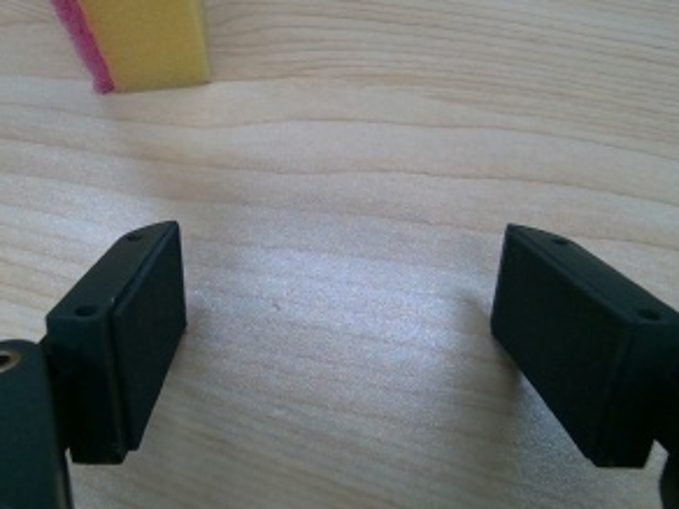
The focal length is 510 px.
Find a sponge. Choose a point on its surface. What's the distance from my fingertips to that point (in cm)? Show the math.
Where the fingertips would meet: pixel (339, 271), depth ≈ 11.2 cm
Sponge: pixel (138, 22), depth ≈ 11.8 cm
Ahead = object depth - fingertip depth = 11.8 - 11.2 = 0.6 cm
Right of the fingertips ≈ -4.6 cm
Down from the fingertips ≈ -5.8 cm
Straight-line distance = √(ahead² + right² + down²) = √(0.6² + (-4.6)² + (-5.8)²) = 7.4 cm
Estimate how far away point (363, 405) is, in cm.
10.0
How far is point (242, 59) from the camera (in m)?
0.145
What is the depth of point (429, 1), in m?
0.158
